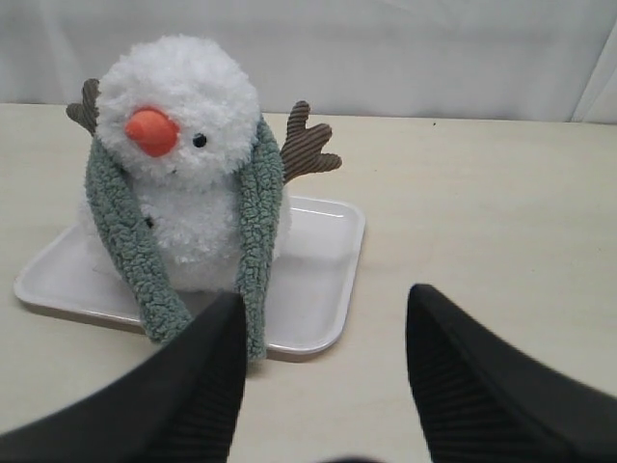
<question>Which is farther out, the flat white tray at (318,280) or the green scarf at (255,231)?</question>
<answer>The flat white tray</answer>
<question>Tell me if the plush snowman at (184,154) is beyond 50cm from the camera.</question>
<answer>No</answer>
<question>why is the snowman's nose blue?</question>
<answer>it isn't blue, the snowman's nose is orange.</answer>
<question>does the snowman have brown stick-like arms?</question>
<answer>yes, it does</answer>
<question>Give me the direct distance from the plush snowman at (184,154) to the green scarf at (255,231).</question>
<answer>6.7cm</answer>
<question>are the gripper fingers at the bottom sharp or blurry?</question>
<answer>a bit blurry</answer>
